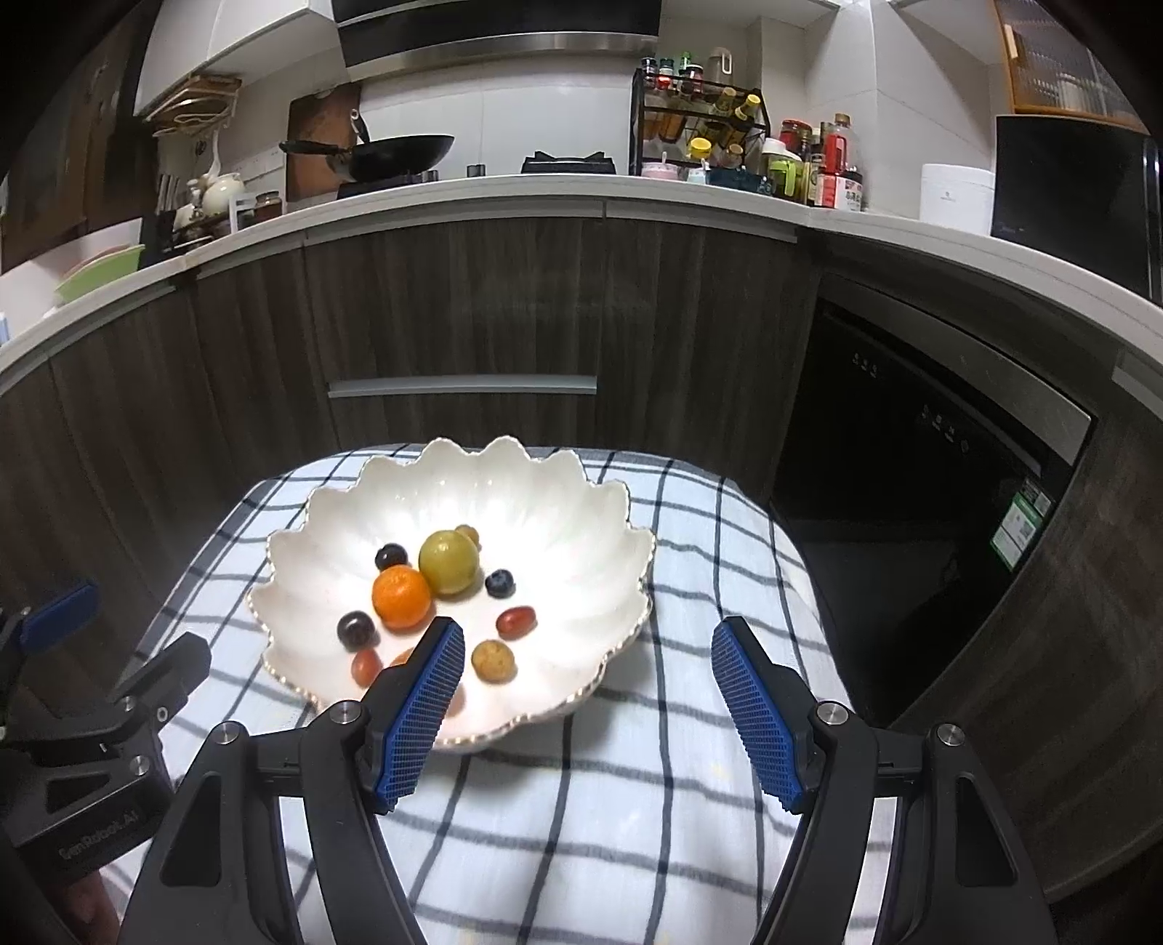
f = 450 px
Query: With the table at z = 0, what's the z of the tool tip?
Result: 15.1 cm
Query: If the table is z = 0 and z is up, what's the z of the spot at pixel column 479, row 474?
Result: 4.4 cm
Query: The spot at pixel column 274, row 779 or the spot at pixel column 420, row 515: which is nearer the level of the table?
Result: The spot at pixel column 420, row 515
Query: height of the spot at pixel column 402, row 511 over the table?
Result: 3.0 cm
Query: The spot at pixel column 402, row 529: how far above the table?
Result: 2.0 cm
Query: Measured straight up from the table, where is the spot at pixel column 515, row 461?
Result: 5.5 cm
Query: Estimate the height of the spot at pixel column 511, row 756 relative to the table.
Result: 0.0 cm
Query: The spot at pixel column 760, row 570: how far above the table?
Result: 0.0 cm
